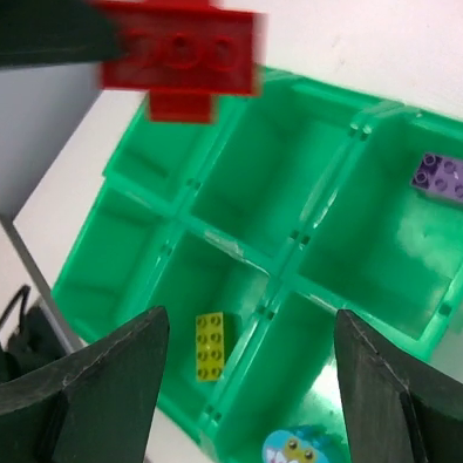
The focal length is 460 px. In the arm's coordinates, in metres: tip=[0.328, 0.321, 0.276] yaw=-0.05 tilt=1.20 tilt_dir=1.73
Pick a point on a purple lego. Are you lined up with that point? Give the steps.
Purple lego: at (461, 181)
Where the gripper would land, going straight down: (419, 358)
Error right in the image ≈ 0.048 m
Error up in the image ≈ 0.134 m
Image right, in the arm's axes = (cos(yaw), sin(yaw)) = (cos(-0.05), sin(-0.05)) = (0.999, -0.050)
Image up, in the arm's axes = (-sin(yaw), cos(yaw)) = (0.050, 0.999)
Move = error right * image right + error up * image up = 0.048 * (0.999, -0.050) + 0.134 * (0.050, 0.999) = (0.055, 0.131) m
New position = tip + move = (0.328, 0.321) + (0.055, 0.131) = (0.383, 0.452) m
Length of the move = sqrt(0.055^2 + 0.131^2) = 0.142 m
Lined up (within 0.02 m)? 0.142 >= 0.02, so no
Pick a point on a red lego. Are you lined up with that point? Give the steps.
Red lego: at (190, 48)
Where the gripper would land, going straight down: (419, 358)
Error right in the image ≈ -0.022 m
Error up in the image ≈ 0.105 m
Image right, in the arm's axes = (cos(yaw), sin(yaw)) = (cos(-0.05), sin(-0.05)) = (0.999, -0.050)
Image up, in the arm's axes = (-sin(yaw), cos(yaw)) = (0.050, 0.999)
Move = error right * image right + error up * image up = -0.022 * (0.999, -0.050) + 0.105 * (0.050, 0.999) = (-0.017, 0.106) m
New position = tip + move = (0.328, 0.321) + (-0.017, 0.106) = (0.311, 0.427) m
Length of the move = sqrt((-0.017)^2 + 0.106^2) = 0.107 m
Lined up (within 0.02 m)? 0.107 >= 0.02, so no
